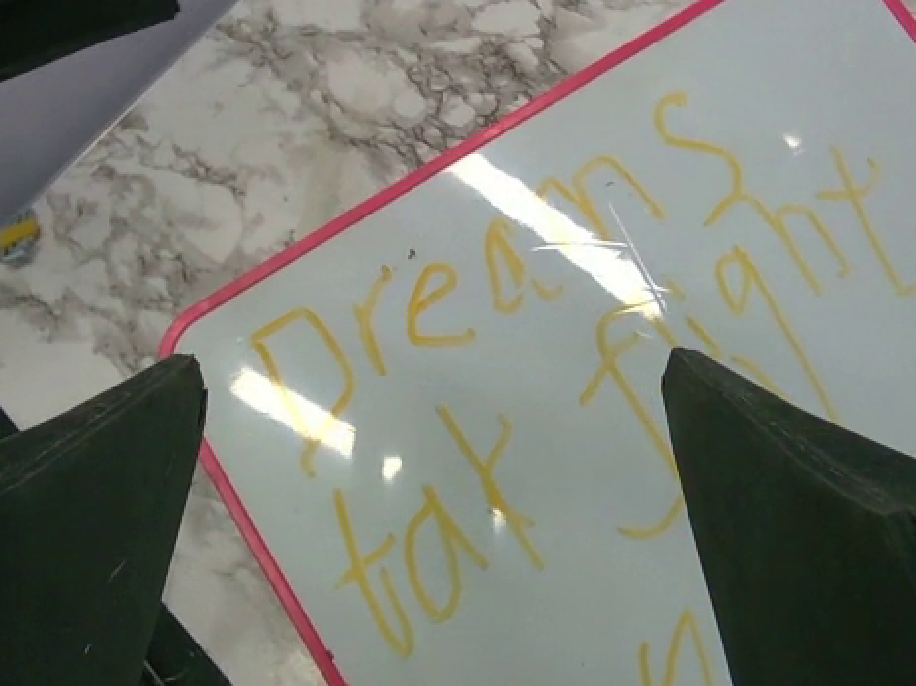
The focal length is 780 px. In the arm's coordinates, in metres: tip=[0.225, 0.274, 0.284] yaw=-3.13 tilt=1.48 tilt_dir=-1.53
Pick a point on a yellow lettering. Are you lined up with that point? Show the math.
Yellow lettering: pixel (422, 299)
Going straight down, the gripper lands at: (586, 583)
Error right in the picture ~ -0.047 m
Error up in the picture ~ 0.099 m
Picture right, in the arm's axes = (cos(yaw), sin(yaw)) = (cos(-3.13), sin(-3.13)) = (-1.000, -0.012)
Picture up, in the arm's axes = (-sin(yaw), cos(yaw)) = (0.012, -1.000)
Move = error right * picture right + error up * picture up = -0.047 * (-1.000, -0.012) + 0.099 * (0.012, -1.000) = (0.048, -0.098) m
Target = tip + move = (0.225, 0.274) + (0.048, -0.098) = (0.273, 0.176) m
Length of the move = sqrt(0.048**2 + (-0.098)**2) = 0.109 m
Lined up (within 0.02 m)? 0.109 >= 0.02, so no
